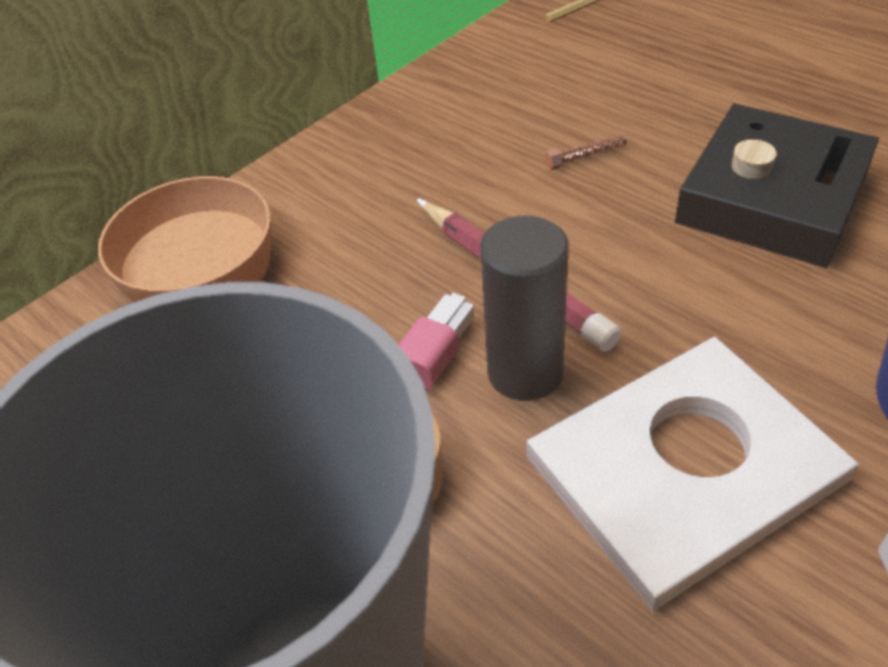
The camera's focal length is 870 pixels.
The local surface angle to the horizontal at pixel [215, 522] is 83 deg.
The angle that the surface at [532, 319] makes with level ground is 90 deg.
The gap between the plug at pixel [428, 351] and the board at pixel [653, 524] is 41 mm.
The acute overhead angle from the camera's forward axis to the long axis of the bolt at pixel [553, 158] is 76 deg.
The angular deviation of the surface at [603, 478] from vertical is 90 deg.
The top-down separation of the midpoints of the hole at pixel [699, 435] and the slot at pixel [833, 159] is 142 mm.
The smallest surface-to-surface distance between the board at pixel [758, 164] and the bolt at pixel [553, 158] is 36 mm.
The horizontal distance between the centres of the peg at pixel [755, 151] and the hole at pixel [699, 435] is 127 mm.
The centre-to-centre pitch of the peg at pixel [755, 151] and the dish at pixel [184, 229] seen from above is 222 mm.
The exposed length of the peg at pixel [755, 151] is 7 mm.
